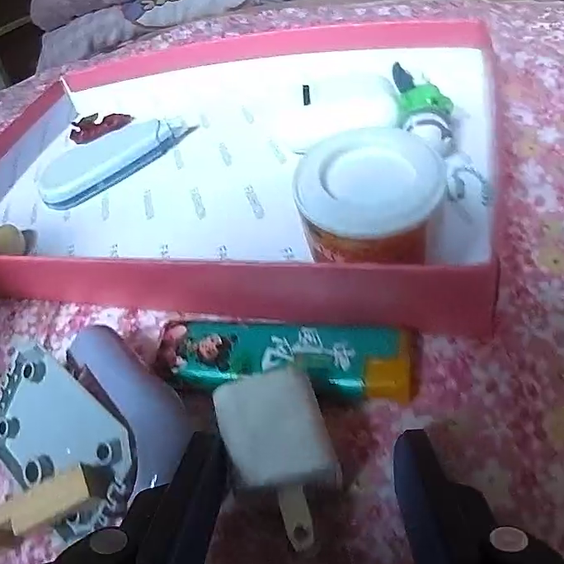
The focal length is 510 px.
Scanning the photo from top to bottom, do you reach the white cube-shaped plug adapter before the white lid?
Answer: No.
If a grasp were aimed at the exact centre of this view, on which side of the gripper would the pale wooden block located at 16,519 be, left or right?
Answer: Left.
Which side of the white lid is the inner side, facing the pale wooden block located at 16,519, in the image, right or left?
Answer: Left.
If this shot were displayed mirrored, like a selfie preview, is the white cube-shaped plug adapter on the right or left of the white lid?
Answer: Right.
